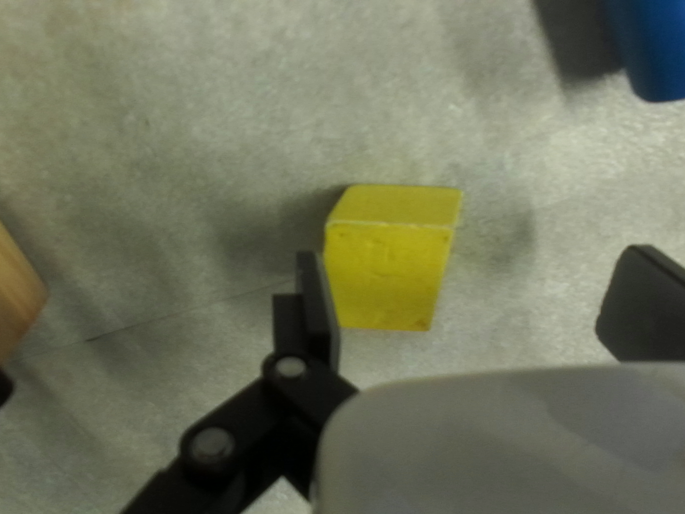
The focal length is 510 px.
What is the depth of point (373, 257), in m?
0.15
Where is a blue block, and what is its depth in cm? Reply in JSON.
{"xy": [677, 48], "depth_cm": 11.7}
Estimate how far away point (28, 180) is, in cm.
17.5
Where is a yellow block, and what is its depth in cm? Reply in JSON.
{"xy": [385, 276], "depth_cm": 15.5}
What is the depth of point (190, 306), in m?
0.20
